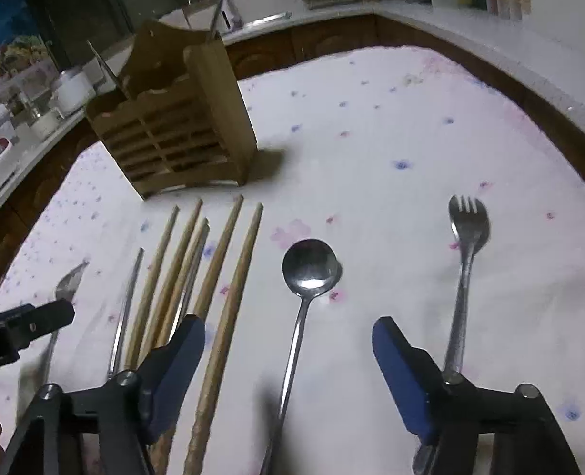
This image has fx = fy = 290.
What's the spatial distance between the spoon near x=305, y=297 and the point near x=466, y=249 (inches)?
4.2

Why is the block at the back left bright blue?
It isn't, it's brown.

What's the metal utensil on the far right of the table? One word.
Fork

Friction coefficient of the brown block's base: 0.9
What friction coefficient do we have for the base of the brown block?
0.9

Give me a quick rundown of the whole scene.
A pale, speckled tabletop has a row of thin wooden sticks and some metal utensils laid out on it, with a brown wooden block standing at the back left. Black gripper fingers reach in from the bottom of the frame.

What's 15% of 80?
12

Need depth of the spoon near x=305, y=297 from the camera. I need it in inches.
6.9

